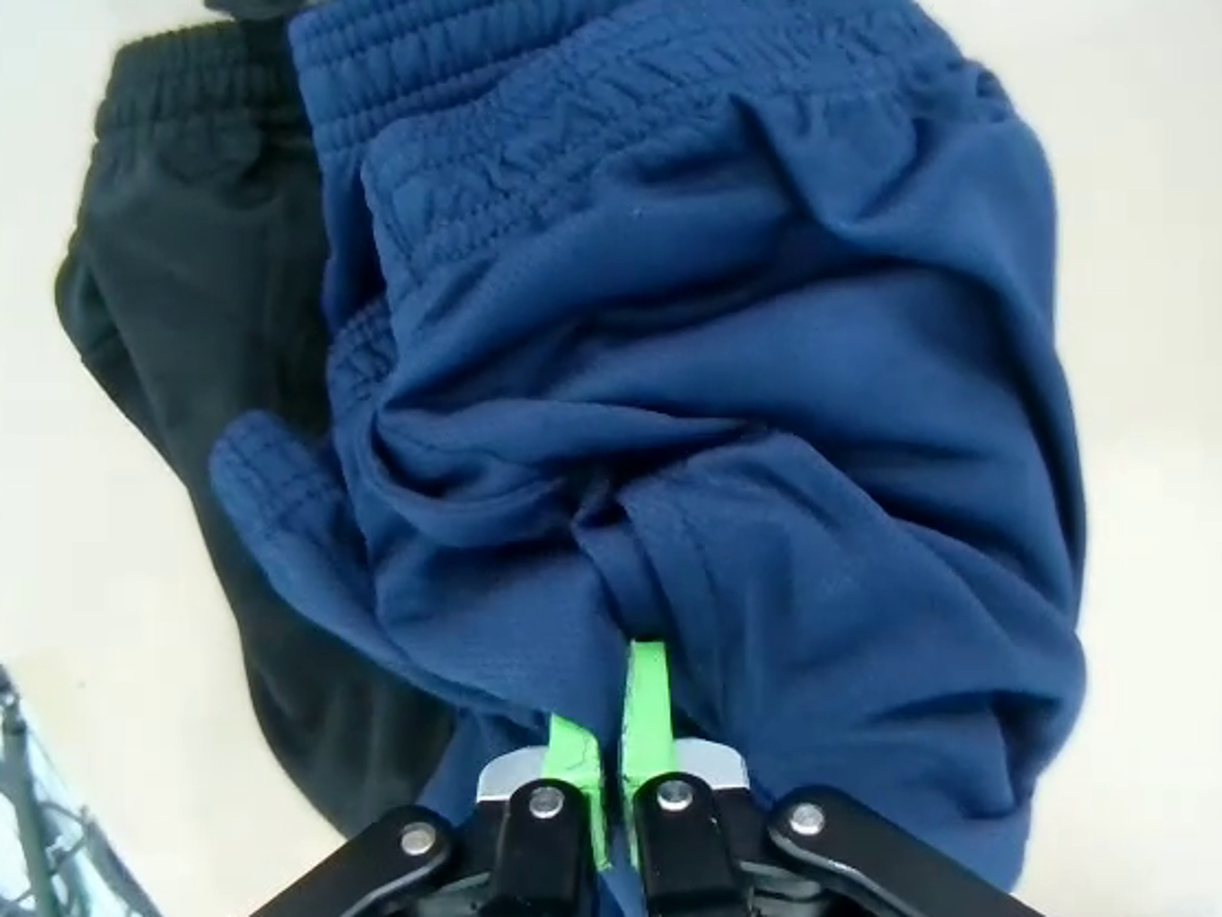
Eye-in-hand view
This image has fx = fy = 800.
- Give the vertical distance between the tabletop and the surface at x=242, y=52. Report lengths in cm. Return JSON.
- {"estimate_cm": 4.4}
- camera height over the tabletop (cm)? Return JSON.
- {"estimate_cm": 23.3}
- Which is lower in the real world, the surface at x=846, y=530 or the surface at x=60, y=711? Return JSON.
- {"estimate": "surface at x=60, y=711"}
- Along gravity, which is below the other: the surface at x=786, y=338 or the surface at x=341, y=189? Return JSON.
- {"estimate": "surface at x=341, y=189"}
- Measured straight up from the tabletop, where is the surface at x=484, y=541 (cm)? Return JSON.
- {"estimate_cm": 10.3}
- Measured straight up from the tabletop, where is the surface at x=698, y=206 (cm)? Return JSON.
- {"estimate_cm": 8.8}
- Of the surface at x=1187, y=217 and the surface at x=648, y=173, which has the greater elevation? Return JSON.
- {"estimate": "surface at x=648, y=173"}
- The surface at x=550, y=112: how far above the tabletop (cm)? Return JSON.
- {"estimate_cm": 8.1}
